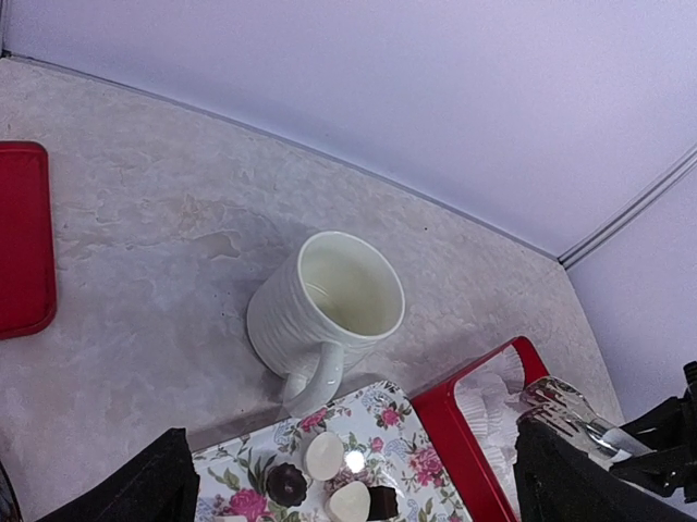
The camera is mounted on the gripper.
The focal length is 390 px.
**In standard image coordinates, where y grows downward, which of the red lid or the dark sweet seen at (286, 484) has the smaller y value?
A) the dark sweet B) the red lid**
B

**If a robot used the dark sweet's position as its estimate of where the red lid is, which way would that estimate be off in the image, right or left?
A) right B) left**
A

**Relative to the red lid, is steering to the left a move away from or toward it?
A) away from B) toward**
B

**A caption banner slides in from one edge of the photo. From which edge, bottom or top, must it come to cover the red lid before the dark sweet?
A) bottom B) top**
B

**To approach the dark sweet from its side facing toward the gripper, should you come in from the right or left, in the camera's view?
A) right B) left**
A

